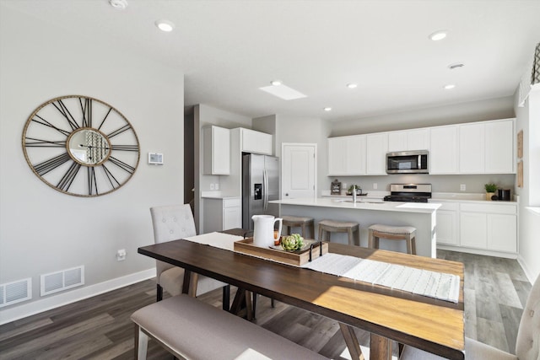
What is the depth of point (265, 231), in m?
1.688
